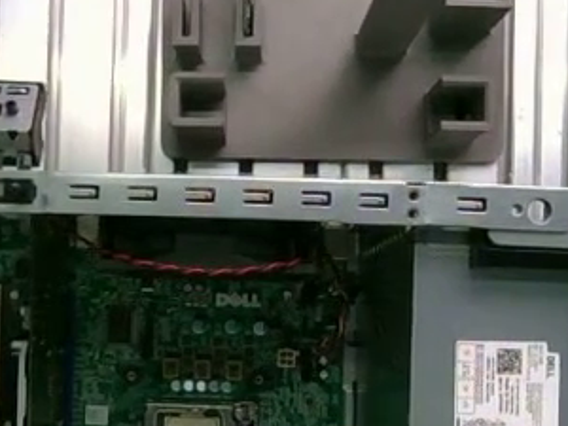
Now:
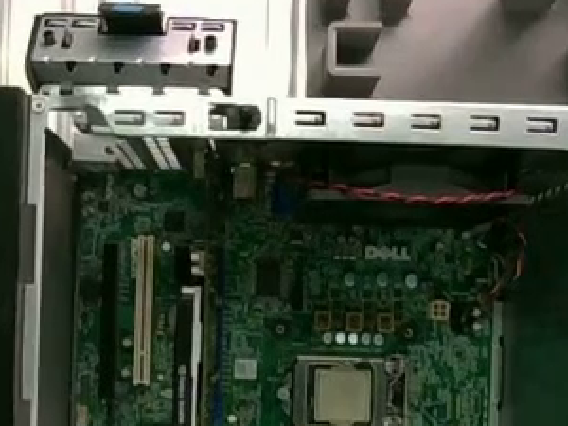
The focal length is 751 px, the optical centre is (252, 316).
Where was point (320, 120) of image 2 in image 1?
[94, 193]
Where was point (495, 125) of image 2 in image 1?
[268, 198]
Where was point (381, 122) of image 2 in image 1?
[154, 195]
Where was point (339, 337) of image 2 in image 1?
[187, 385]
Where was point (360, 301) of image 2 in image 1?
[211, 349]
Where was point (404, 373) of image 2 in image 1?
[253, 420]
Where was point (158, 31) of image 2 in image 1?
out of view
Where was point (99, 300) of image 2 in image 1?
out of view
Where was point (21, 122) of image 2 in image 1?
out of view
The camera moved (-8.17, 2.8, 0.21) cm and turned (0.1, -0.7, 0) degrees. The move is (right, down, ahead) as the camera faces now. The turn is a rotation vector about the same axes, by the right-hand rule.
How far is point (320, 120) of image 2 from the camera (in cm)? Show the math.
In image 1: (94, 193)
Lens distortion: small
With the camera's turn undone = (94, 193) rotated by (-0.1, 0.7, 0) degrees = (104, 195)
Parallax in x = 104 - 320 = -216 px
Pixels from centre = 104 - 252 = -148 px
Depth = (focal length * move right - pixels from centre * move ahead) / parallax = (751 * (-8.17) - (-148) * 0.21) / (-216) = (-6135.67 - (-31.08)) / (-216) = -6104.59 / (-216) = 28.3 cm
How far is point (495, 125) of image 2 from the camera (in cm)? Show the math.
In image 1: (268, 198)
Lens distortion: small
With the camera's turn undone = (268, 198) rotated by (-0.1, 0.7, 0) degrees = (277, 199)
Parallax in x = 277 - 495 = -218 px
Pixels from centre = 277 - 252 = 25 px
Depth = (focal length * move right - pixels from centre * move ahead) / parallax = (751 * (-8.17) - 25 * 0.21) / (-218) = (-6135.67 - 5.25) / (-218) = -6140.92 / (-218) = 28.2 cm
